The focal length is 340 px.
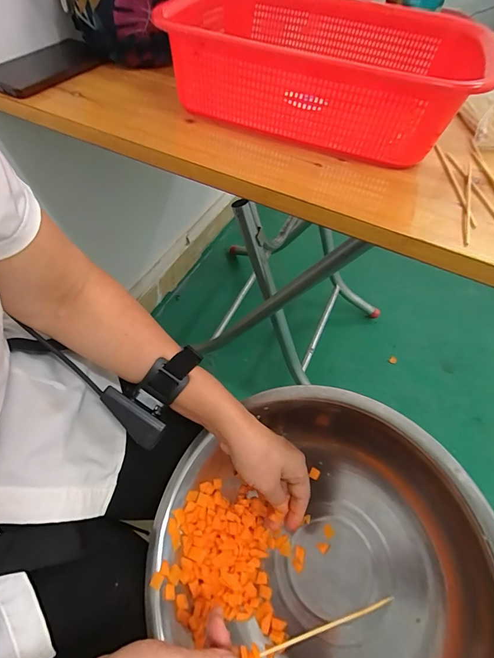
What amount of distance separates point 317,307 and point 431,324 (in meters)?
0.36

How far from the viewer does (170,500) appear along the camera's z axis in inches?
13.73

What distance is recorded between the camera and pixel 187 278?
1.22 metres

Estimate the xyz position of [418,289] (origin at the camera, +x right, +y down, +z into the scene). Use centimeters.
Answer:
(56.8, -13.5, 120.2)

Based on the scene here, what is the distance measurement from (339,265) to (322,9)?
0.33 m

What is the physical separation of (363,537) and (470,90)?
40.3 cm

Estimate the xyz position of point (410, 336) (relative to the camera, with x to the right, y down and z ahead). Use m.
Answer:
(0.520, 0.024, 1.157)

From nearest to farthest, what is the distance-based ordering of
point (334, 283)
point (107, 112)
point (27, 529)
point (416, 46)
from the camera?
point (27, 529) → point (107, 112) → point (416, 46) → point (334, 283)

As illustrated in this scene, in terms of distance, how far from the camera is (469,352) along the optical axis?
3.737 ft

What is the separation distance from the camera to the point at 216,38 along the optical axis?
307mm

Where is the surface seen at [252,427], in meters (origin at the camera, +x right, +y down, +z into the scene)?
(0.004, 0.091, 0.320)

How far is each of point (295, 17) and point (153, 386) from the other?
50.1 centimetres

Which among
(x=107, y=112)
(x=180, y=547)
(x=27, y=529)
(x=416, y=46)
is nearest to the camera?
(x=27, y=529)

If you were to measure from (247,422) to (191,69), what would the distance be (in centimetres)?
36.0

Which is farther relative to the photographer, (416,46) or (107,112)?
(416,46)

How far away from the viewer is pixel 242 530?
0.38 meters

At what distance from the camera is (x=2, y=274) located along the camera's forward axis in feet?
0.78

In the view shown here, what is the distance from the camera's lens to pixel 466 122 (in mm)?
441

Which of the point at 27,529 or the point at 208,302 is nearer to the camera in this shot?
the point at 27,529

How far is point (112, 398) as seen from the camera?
0.33m

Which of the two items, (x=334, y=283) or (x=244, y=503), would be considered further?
(x=334, y=283)

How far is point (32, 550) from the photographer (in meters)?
0.27

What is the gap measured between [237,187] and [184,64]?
14.6cm
